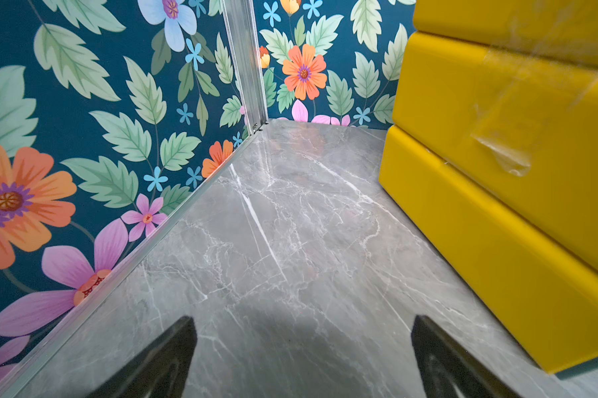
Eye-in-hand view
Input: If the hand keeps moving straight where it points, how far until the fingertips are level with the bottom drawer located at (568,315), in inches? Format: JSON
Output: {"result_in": 0.9}
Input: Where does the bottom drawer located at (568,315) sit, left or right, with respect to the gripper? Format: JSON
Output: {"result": "right"}
